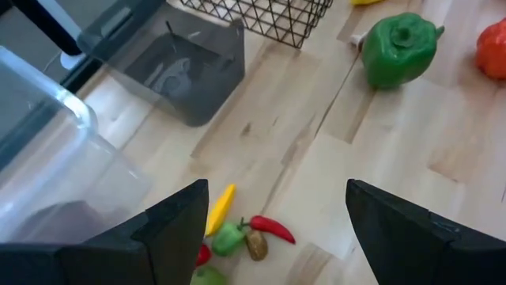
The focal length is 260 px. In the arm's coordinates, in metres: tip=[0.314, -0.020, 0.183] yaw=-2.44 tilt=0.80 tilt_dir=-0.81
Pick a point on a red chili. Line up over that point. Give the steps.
Red chili: pixel (262, 224)
Where the gripper would land: (276, 237)
Gap right in the image ≈ -0.014 m
Gap up in the image ≈ 0.013 m
Image right, in the arm's axes = (cos(yaw), sin(yaw)) = (cos(-2.44), sin(-2.44)) = (-0.764, -0.645)
Image up, in the arm's axes = (-sin(yaw), cos(yaw)) = (0.645, -0.764)
Move = gap right × image right + gap up × image up = -0.014 × (-0.764, -0.645) + 0.013 × (0.645, -0.764) = (0.019, -0.001) m
New position = tip + move = (0.314, -0.020) + (0.019, -0.001) = (0.333, -0.021) m
Distance to move = √(0.019² + (-0.001)²) = 0.019 m
Lined up already (within 0.02 m)? 0.019 < 0.02, so yes
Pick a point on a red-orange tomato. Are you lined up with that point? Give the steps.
Red-orange tomato: pixel (491, 44)
Where the gripper would land: (276, 237)
Gap right in the image ≈ 0.274 m
Gap up in the image ≈ 0.216 m
Image right, in the arm's axes = (cos(yaw), sin(yaw)) = (cos(-2.44), sin(-2.44)) = (-0.764, -0.645)
Image up, in the arm's axes = (-sin(yaw), cos(yaw)) = (0.645, -0.764)
Move = gap right × image right + gap up × image up = 0.274 × (-0.764, -0.645) + 0.216 × (0.645, -0.764) = (-0.070, -0.342) m
New position = tip + move = (0.314, -0.020) + (-0.070, -0.342) = (0.244, -0.362) m
Distance to move = √((-0.070)² + (-0.342)²) = 0.349 m
Lined up (within 0.02 m)? 0.349 ≥ 0.02, so no
